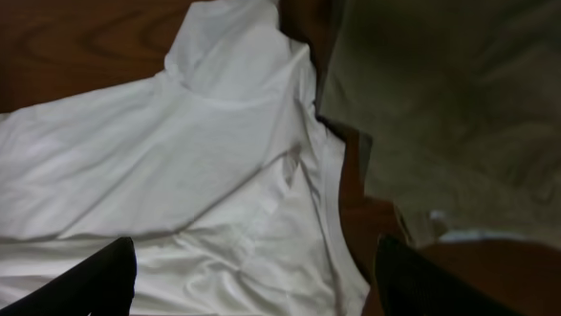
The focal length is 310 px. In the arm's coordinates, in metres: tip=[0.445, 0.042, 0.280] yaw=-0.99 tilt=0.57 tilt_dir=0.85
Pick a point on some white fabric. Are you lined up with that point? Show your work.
White fabric: pixel (183, 159)
Spot straight below the gripper: (293, 205)
Error right in the picture ~ -0.142 m
Error up in the picture ~ 0.056 m
Picture right, in the arm's axes = (cos(yaw), sin(yaw)) = (cos(-0.99), sin(-0.99)) = (0.549, -0.836)
Picture up, in the arm's axes = (-sin(yaw), cos(yaw)) = (0.836, 0.549)
Move = error right * picture right + error up * picture up = -0.142 * (0.549, -0.836) + 0.056 * (0.836, 0.549) = (-0.031, 0.149) m
Goal = tip + move = (0.445, 0.042) + (-0.031, 0.149) = (0.414, 0.191) m
Length of the move = sqrt((-0.031)**2 + 0.149**2) = 0.152 m
Lined up (within 0.02 m)? 0.152 >= 0.02, so no
